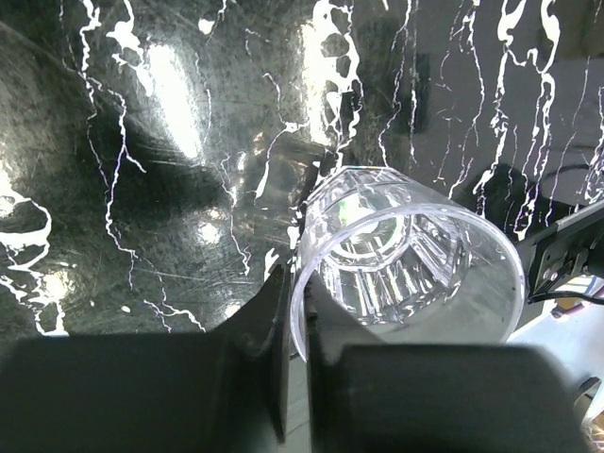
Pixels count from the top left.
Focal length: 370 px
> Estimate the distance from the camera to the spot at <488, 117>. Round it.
It's roughly 25cm from the lens.
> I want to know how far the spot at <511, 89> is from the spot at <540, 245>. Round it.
That's roughly 17cm.
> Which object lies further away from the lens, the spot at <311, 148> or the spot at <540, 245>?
The farther one is the spot at <540, 245>.
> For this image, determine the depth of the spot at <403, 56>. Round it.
It's roughly 20cm from the lens.
